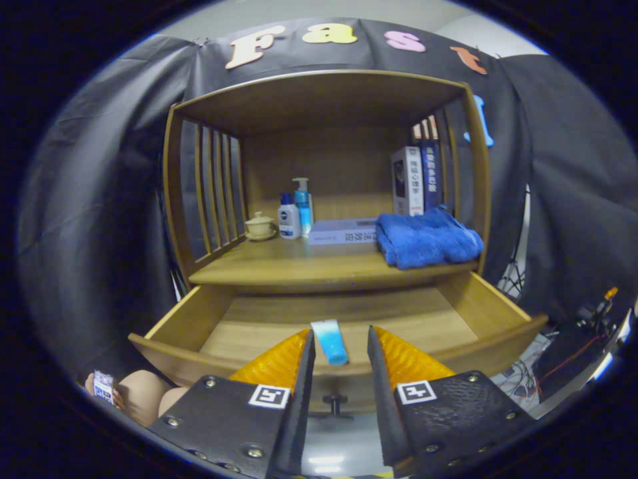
- How far is point (458,356) away from point (383,360)? Measure in centimeters.
- 11.9 cm
- Find the distance between point (458,356) and the camera. Measure in centimeters.
- 14.0 cm
- Next, the distance between point (345,269) and point (416,185). Measure in centimeters.
- 28.9 cm
- Along the viewing direction, how far away is point (345,269)? Measure in centimeters.
- 35.2 cm
- Need depth of point (416,185) from the camera. Measure in centimeters.
- 45.4 cm
- From the camera's point of view, which is nearer: point (366,120) or point (383,360)?
- point (383,360)
- how about point (260,368), is it farther than 14 cm from the camera
- no
- For this image, determine the depth of point (274,191). Measure in centimeters.
- 65.7 cm
